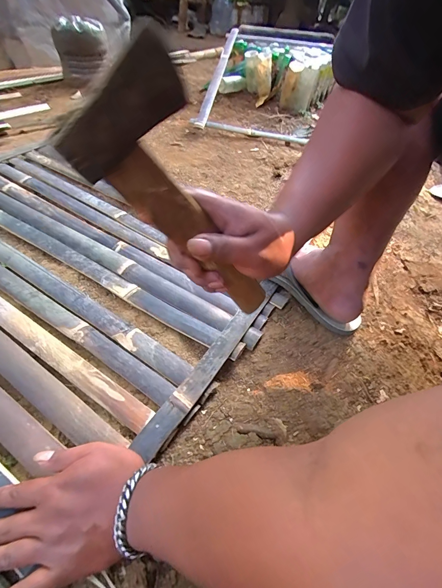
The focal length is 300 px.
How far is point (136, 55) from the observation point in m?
0.159

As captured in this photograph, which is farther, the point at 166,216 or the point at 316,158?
the point at 316,158

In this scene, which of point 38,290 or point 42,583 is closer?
point 42,583

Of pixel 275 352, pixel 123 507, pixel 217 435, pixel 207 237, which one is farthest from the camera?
pixel 275 352

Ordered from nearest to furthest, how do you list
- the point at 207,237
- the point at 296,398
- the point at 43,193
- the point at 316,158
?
the point at 207,237 < the point at 316,158 < the point at 296,398 < the point at 43,193

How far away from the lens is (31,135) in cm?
106.0

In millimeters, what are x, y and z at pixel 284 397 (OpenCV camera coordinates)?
(94, 154, 438)

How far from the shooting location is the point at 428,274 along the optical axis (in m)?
0.644

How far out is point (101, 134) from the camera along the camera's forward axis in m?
0.165

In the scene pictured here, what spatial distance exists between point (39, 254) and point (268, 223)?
534 millimetres

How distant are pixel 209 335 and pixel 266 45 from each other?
163.1 centimetres

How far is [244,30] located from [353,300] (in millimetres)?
1750

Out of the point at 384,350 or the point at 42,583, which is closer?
the point at 42,583

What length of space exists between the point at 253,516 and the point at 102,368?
348 mm

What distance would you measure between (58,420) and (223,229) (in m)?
0.327

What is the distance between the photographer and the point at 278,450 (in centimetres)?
19.8

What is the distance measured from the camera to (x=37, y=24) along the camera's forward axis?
1.527m

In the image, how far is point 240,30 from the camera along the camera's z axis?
1515 mm

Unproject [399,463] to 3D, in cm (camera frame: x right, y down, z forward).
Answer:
(7.0, 6.7, 11.6)

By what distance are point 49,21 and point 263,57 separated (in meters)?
1.244

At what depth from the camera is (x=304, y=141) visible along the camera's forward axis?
114.6cm

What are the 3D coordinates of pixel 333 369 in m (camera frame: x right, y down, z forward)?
(0.181, 0.121, 0.475)

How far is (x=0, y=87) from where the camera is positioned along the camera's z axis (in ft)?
4.319
